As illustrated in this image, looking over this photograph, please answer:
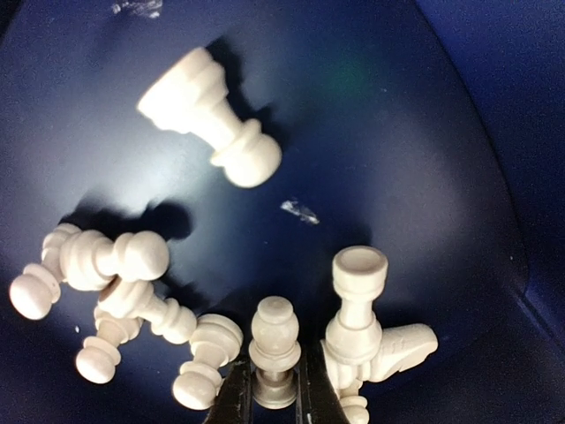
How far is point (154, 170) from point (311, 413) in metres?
0.068

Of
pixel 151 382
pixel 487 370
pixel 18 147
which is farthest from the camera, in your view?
pixel 151 382

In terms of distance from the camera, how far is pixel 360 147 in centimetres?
6.4

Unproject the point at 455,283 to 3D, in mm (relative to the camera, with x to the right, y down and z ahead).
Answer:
(57, 23, 83)

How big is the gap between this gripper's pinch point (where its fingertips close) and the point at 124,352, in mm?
58

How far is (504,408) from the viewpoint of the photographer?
0.068 meters

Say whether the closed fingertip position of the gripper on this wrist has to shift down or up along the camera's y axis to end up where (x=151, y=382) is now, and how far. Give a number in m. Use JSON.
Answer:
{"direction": "down", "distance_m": 0.020}

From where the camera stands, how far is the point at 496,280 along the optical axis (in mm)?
84

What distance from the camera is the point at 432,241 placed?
7.6 cm

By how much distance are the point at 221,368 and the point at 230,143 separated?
81 mm

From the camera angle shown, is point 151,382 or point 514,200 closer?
point 514,200

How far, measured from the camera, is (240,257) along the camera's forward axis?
0.254 ft

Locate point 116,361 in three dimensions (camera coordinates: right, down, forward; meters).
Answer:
(-0.046, 0.043, 0.071)

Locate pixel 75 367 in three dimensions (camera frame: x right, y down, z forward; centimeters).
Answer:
(-9.1, 7.1, 10.4)

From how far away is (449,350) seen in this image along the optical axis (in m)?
0.099

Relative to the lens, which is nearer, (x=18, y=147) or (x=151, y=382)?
(x=18, y=147)

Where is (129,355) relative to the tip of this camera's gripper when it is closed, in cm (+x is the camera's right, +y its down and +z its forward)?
(-5.6, 0.3, 0.6)

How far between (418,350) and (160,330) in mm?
78

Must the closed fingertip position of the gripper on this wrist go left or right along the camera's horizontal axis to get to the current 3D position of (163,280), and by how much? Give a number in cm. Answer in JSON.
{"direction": "left", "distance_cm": 3.1}

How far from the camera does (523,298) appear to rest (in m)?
0.088

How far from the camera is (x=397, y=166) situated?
2.61 inches

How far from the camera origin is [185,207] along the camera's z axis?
0.071m

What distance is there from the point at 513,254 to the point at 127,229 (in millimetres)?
118

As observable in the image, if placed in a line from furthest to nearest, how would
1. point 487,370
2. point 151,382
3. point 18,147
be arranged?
point 151,382 → point 487,370 → point 18,147

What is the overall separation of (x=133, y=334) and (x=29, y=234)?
0.046m

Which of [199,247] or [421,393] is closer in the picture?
[199,247]

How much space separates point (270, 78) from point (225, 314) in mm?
66
